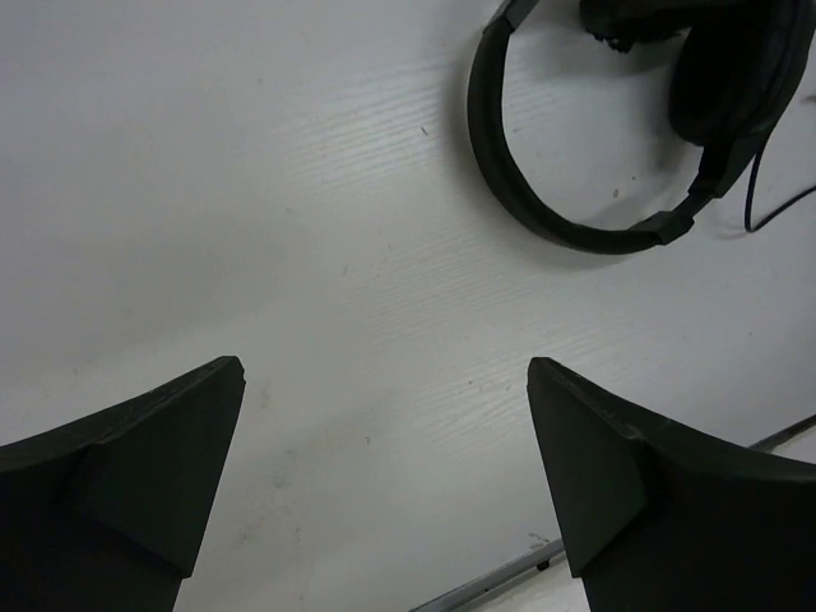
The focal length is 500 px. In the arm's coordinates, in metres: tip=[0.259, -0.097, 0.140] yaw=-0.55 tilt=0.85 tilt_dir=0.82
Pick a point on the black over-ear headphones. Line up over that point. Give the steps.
Black over-ear headphones: pixel (743, 58)
Where the gripper would land: (348, 328)
Gap right in the image ~ 0.205 m
Gap up in the image ~ 0.143 m
Image right, in the arm's axes = (cos(yaw), sin(yaw)) = (cos(-0.55), sin(-0.55)) = (0.853, -0.523)
Image up, in the arm's axes = (-sin(yaw), cos(yaw)) = (0.523, 0.853)
Move = gap right * image right + gap up * image up = 0.205 * (0.853, -0.523) + 0.143 * (0.523, 0.853) = (0.250, 0.015) m
Goal = tip + move = (0.259, -0.097) + (0.250, 0.015) = (0.509, -0.082) m
Distance to move = sqrt(0.250**2 + 0.015**2) = 0.250 m
Lined up before moving (within 0.02 m)? 0.250 >= 0.02, so no
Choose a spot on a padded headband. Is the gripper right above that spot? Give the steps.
Padded headband: pixel (723, 162)
Where the gripper would land: (348, 328)
Gap right in the image ~ 0.215 m
Gap up in the image ~ 0.094 m
Image right, in the arm's axes = (cos(yaw), sin(yaw)) = (cos(-0.55), sin(-0.55)) = (0.853, -0.523)
Image up, in the arm's axes = (-sin(yaw), cos(yaw)) = (0.523, 0.853)
Move = gap right * image right + gap up * image up = 0.215 * (0.853, -0.523) + 0.094 * (0.523, 0.853) = (0.233, -0.032) m
Goal = tip + move = (0.259, -0.097) + (0.233, -0.032) = (0.492, -0.129) m
Distance to move = sqrt(0.233**2 + (-0.032)**2) = 0.235 m
Lined up (within 0.02 m)? 0.235 >= 0.02, so no
